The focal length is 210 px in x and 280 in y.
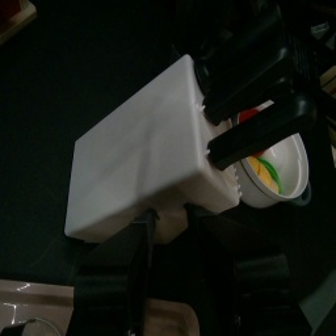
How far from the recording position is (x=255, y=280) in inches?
2.80

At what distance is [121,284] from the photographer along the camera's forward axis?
6.9 centimetres

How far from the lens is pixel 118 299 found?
69 millimetres

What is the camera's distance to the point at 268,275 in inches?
2.80

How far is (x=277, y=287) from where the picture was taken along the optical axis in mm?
71

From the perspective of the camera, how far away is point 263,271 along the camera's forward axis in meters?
0.071

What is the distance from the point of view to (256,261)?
0.235 ft

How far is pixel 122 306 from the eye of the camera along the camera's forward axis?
69 millimetres
